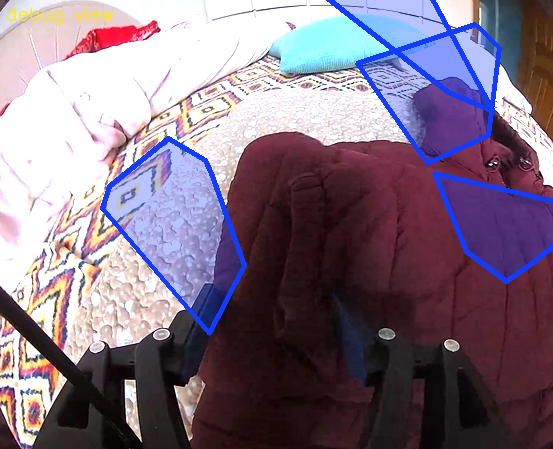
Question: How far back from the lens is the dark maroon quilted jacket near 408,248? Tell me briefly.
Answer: Somewhere near 4.8 inches.

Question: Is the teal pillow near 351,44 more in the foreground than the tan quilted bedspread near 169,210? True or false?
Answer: False.

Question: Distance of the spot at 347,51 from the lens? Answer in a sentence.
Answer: The spot at 347,51 sits about 16.9 inches away.

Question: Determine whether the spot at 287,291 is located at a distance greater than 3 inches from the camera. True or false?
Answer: True.

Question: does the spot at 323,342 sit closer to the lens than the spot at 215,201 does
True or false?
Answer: True.

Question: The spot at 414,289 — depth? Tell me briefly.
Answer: Somewhere near 4.3 inches.

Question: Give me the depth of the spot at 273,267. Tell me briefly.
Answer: Roughly 4.7 inches from the viewpoint.

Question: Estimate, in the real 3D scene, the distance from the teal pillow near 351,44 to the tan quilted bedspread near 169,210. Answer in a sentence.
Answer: It's about 21.4 inches.

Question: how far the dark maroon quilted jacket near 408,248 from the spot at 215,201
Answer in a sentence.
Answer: They're about 7.2 inches apart.

